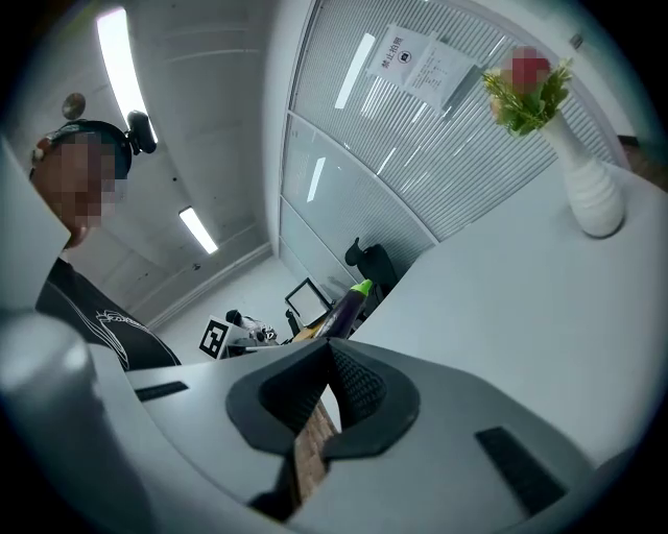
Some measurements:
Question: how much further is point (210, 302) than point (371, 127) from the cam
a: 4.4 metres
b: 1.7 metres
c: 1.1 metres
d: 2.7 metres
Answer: d

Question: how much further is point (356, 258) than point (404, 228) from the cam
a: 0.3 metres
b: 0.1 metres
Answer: a

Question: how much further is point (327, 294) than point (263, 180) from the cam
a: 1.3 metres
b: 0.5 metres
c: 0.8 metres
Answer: c

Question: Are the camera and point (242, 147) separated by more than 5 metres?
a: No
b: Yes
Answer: a

